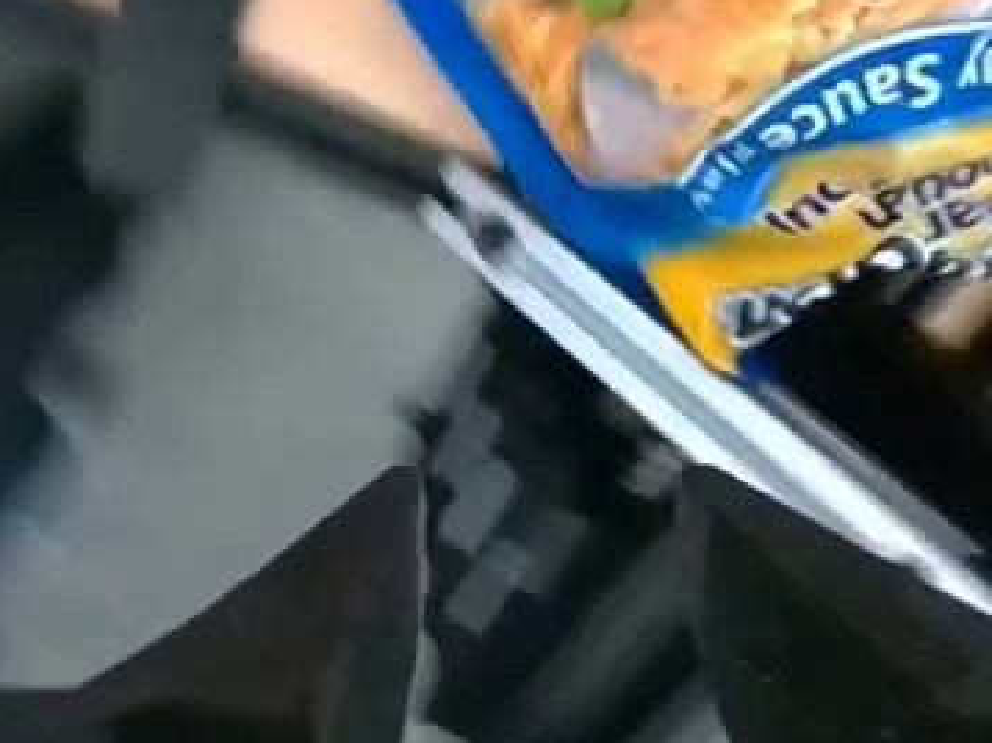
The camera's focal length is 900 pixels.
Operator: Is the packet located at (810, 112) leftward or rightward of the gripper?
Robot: Right.
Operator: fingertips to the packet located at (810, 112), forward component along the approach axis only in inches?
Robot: 2.8 inches.
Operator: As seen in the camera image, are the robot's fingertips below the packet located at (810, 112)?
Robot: Yes.
